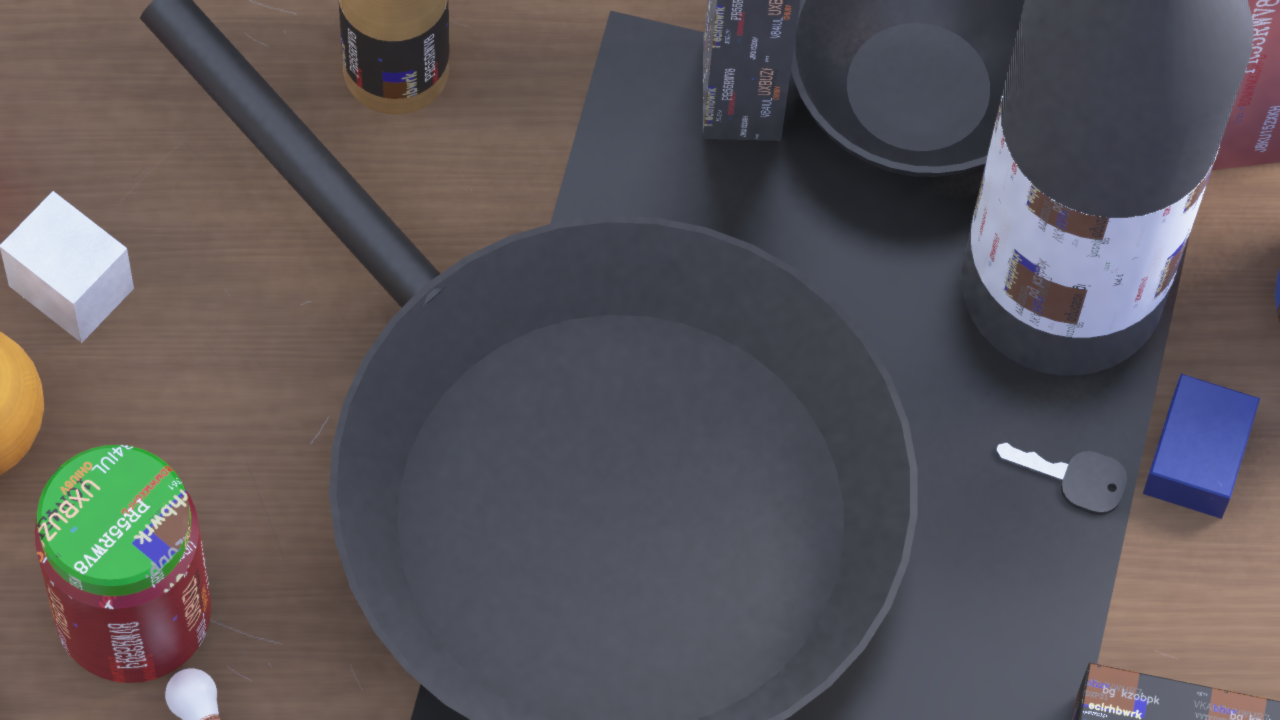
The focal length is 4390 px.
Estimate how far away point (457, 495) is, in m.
1.826
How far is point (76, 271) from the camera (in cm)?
182.2
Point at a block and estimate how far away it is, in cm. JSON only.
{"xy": [1201, 446], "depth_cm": 182.5}
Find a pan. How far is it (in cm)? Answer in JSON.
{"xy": [598, 454], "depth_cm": 183.6}
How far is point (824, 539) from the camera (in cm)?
182.4
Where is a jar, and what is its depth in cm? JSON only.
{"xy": [123, 563], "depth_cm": 169.4}
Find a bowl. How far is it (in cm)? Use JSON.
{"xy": [906, 78], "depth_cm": 191.2}
